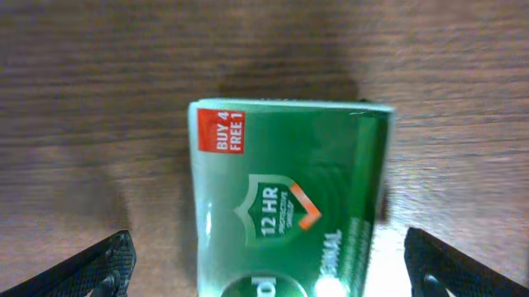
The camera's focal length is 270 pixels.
With depth held fixed, what translation aligns the gripper with the green Detol soap box @ x=289, y=155? No need to be exact.
1 cm right, then 4 cm up
